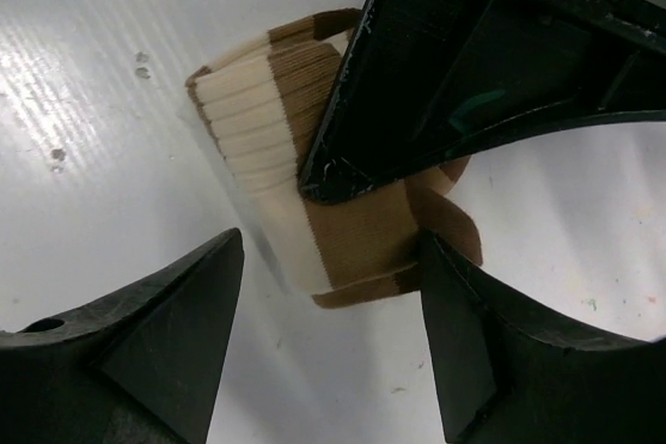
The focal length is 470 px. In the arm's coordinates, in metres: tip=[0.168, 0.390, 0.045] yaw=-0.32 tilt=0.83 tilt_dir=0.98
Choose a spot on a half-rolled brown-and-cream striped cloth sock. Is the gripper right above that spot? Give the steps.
Half-rolled brown-and-cream striped cloth sock: pixel (348, 253)
Spot straight below the gripper: (329, 243)
Offset right in the image ≈ 0.006 m
Offset up in the image ≈ -0.002 m
Image right, in the arm's axes = (cos(yaw), sin(yaw)) = (cos(-0.32), sin(-0.32)) = (0.949, -0.315)
Image up, in the arm's axes = (-sin(yaw), cos(yaw)) = (0.315, 0.949)
Move = offset right × image right + offset up × image up = 0.006 × (0.949, -0.315) + (-0.002) × (0.315, 0.949) = (0.005, -0.004) m
New position = tip + move = (0.168, 0.390) + (0.005, -0.004) = (0.173, 0.386) m
Length of the move = √(0.005² + (-0.004)²) = 0.006 m
Lined up (within 0.02 m)? 0.006 < 0.02, so yes
